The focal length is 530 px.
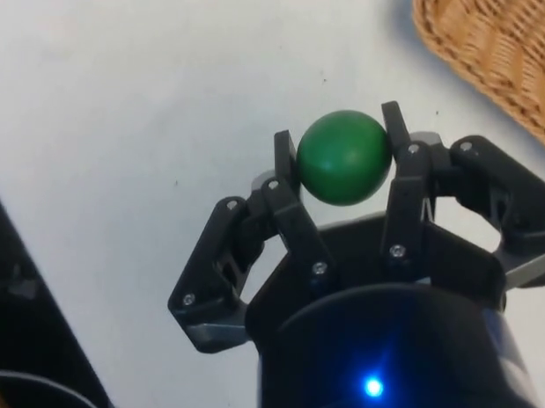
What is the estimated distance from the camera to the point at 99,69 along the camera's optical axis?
1.489 feet

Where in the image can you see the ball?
[342,159]

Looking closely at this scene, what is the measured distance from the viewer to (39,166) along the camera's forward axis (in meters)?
0.513

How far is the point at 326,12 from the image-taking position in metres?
0.410

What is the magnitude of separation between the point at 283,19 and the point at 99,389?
573 mm

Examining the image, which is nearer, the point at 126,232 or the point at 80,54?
the point at 80,54

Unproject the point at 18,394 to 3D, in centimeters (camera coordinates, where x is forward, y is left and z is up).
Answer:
(80.6, 38.0, -28.6)

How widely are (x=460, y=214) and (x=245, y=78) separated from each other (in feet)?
0.757

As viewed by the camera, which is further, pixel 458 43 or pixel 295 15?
pixel 295 15

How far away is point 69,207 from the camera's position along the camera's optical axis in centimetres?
53.4

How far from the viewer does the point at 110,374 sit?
0.668m

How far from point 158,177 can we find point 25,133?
0.125m

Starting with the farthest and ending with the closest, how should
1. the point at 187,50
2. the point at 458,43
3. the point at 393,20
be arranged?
the point at 187,50
the point at 393,20
the point at 458,43

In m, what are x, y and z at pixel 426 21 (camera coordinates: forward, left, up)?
(0.351, -0.100, 0.118)

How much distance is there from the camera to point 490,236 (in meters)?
0.502

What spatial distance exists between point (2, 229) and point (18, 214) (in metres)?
0.032

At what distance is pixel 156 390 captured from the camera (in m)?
0.677

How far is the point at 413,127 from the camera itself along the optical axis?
1.481 feet
